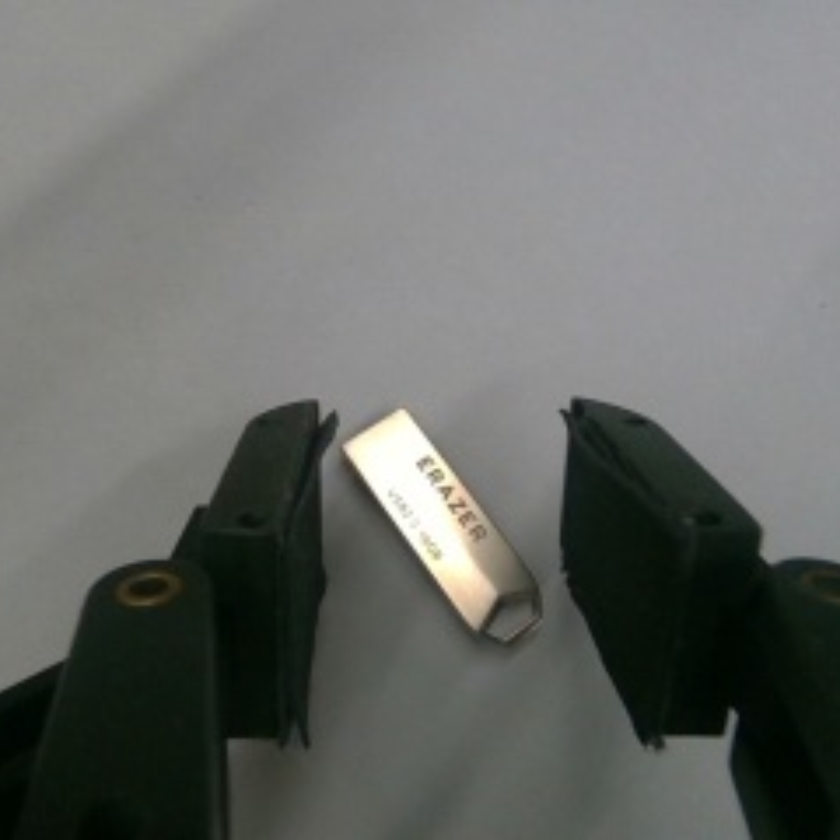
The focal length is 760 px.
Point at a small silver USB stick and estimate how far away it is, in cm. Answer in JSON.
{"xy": [439, 523], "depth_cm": 11.1}
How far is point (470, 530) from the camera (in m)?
0.11
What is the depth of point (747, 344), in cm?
12.8
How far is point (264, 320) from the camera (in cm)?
12.6
